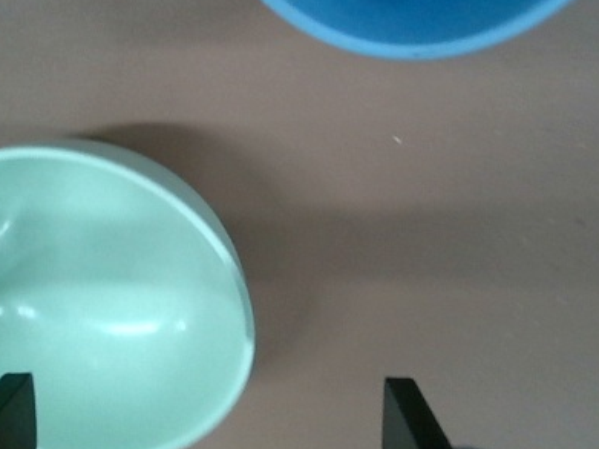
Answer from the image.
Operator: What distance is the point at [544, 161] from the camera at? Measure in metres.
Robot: 0.237 metres, roughly.
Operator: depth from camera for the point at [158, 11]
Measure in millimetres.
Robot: Somewhere near 209 millimetres.
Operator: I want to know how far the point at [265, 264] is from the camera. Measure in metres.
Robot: About 0.259 metres from the camera.
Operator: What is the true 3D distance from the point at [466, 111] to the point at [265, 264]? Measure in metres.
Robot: It's about 0.103 metres.
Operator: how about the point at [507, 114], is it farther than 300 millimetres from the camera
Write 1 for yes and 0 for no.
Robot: 0
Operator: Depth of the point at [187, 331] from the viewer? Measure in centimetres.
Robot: The camera is 25.0 centimetres from the point at [187, 331].
